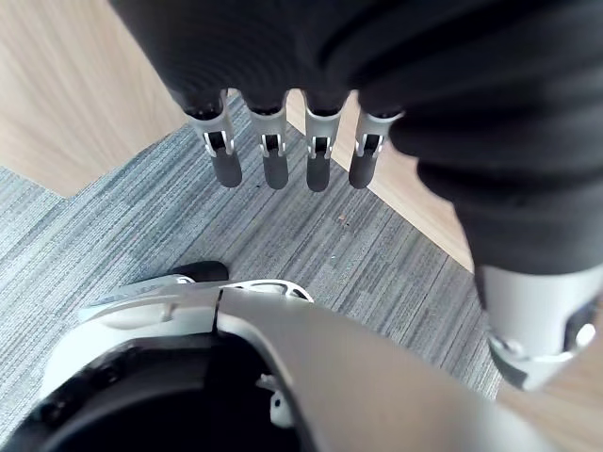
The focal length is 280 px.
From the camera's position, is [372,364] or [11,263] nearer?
[372,364]

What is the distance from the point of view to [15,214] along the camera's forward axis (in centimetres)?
50.8

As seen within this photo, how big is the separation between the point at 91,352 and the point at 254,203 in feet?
1.763

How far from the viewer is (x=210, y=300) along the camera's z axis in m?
0.094

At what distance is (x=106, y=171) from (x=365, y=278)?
0.549 m

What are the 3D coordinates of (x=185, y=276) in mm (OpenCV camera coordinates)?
(-239, 80, 548)

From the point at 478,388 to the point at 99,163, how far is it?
0.916m

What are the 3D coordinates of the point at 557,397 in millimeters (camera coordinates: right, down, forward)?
(462, 305, 530)

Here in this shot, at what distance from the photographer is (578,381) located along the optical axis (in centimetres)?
51.4

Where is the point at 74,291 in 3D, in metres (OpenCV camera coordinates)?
(-0.424, 0.103, 0.515)

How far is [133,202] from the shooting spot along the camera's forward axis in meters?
0.559

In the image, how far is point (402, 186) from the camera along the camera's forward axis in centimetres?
64.9

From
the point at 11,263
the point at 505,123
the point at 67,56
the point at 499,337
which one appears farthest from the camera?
the point at 11,263

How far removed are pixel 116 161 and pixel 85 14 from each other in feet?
0.886

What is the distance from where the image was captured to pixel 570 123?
0.035 m

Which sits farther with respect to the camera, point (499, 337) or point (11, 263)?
point (11, 263)

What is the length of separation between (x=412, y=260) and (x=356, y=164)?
60.0 centimetres

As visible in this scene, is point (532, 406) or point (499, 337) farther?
point (532, 406)

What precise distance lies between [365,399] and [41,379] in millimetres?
671

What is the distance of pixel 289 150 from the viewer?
65.7 cm

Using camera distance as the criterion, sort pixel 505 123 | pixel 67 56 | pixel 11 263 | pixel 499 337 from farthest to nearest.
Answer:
pixel 11 263 > pixel 67 56 > pixel 499 337 > pixel 505 123

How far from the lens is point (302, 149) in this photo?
2.184 ft

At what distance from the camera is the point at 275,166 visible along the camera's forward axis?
166mm
